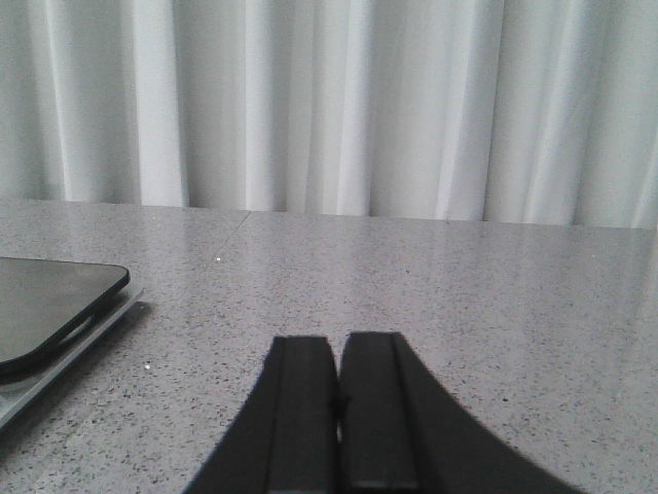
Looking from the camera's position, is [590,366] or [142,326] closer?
[590,366]

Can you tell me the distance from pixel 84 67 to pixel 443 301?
0.560m

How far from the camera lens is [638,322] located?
1.390 feet

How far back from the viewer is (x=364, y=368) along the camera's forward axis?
0.095 metres

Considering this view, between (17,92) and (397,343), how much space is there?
0.796 meters

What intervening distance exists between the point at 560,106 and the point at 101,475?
0.641 meters

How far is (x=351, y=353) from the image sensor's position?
0.332 feet

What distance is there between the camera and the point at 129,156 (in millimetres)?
738

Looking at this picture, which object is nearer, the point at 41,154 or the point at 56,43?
the point at 56,43

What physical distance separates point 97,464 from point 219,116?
533 millimetres

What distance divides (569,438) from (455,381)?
0.071m

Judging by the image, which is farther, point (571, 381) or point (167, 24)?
point (167, 24)

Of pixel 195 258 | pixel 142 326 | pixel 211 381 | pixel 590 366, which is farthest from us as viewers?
pixel 195 258

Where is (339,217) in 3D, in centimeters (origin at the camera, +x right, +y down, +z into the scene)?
(1.9, -2.4, 70.2)

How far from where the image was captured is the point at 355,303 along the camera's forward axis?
43.7 centimetres

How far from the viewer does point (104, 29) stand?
0.680 meters

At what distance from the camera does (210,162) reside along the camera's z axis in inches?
28.47

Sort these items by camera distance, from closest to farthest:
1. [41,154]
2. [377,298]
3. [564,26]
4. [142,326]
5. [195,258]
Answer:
[142,326] → [377,298] → [195,258] → [564,26] → [41,154]

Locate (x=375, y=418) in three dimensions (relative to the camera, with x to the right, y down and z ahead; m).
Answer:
(0.008, 0.029, 0.081)

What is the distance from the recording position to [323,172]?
2.345 feet

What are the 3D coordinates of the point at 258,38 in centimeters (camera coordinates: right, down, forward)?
(-8.6, -24.9, 64.7)

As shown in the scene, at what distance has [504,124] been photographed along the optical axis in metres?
0.681

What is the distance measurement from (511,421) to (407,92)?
48.6 centimetres
